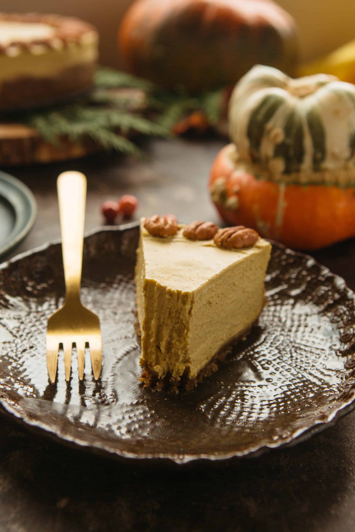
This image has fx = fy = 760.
further back: the fork handle or the slice of cheesecake = The fork handle.
3D dist the pecan half at <236, 237> to the slice of cheesecake at <194, 301> = 0.052 metres.
d(the fork handle at <72, 227>, the gold fork at <72, 307>) = 0.057 metres.
measured distance the spot at <18, 71> to the spot at <80, 408> = 0.341 metres.
